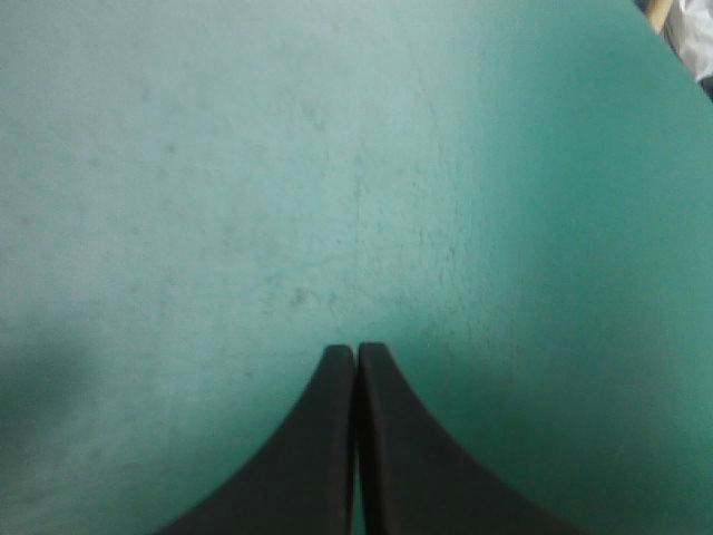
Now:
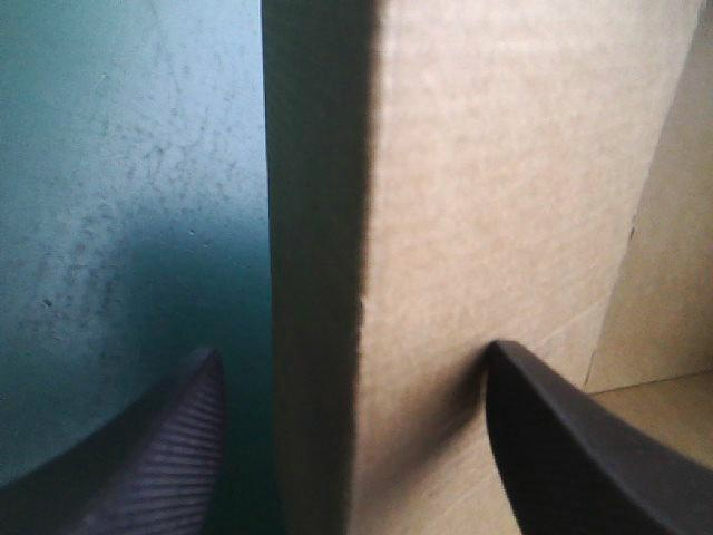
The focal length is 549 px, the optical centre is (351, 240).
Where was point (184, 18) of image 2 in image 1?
[461, 125]
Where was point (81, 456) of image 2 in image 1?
on the gripper
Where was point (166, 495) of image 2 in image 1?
on the gripper
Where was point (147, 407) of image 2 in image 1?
on the gripper
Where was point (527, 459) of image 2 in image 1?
on the gripper
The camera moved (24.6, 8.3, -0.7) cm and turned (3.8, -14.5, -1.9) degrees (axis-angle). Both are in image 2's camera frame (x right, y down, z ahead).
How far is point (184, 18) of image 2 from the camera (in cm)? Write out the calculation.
Match in image 1: (461, 125)
Lens distortion: small
Without the rotation = (461, 125) rotated by (-3.8, 14.5, 1.9) degrees = (618, 161)
Shift in x = 618 − 184 = 434 px
Pixels from centre = 618 − 351 = 267 px
Depth = (focal length × move right − pixels from centre × move ahead) ÷ shift = (549 × 24.6 − 267 × (-0.7)) ÷ 434 = (13505.4 − (-186.9)) ÷ 434 = 13692.3 ÷ 434 = 31.5 cm
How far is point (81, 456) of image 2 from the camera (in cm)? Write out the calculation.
Match in image 1: it moves with the camera, so can't triangulate
Estimated depth ≈ 7.6 cm
